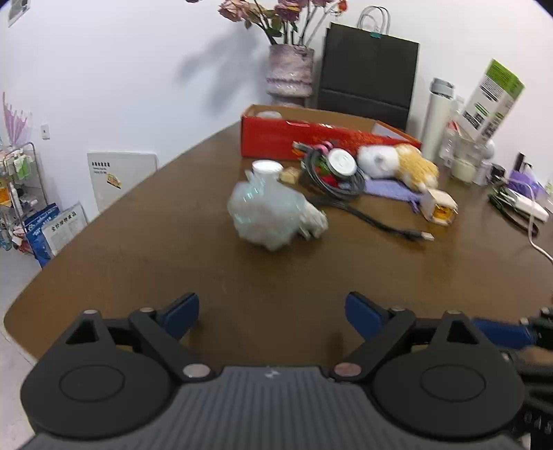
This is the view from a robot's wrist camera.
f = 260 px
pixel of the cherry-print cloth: not in view
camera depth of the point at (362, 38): 19.9 in
